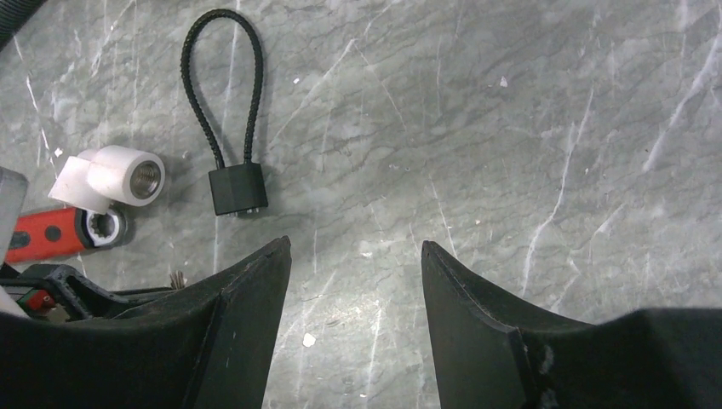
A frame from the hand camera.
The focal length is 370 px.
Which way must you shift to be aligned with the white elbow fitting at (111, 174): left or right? left
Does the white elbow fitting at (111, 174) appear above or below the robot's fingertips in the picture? above
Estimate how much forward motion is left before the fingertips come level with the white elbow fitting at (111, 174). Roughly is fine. ~9 centimetres
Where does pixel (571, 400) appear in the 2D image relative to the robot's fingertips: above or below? below
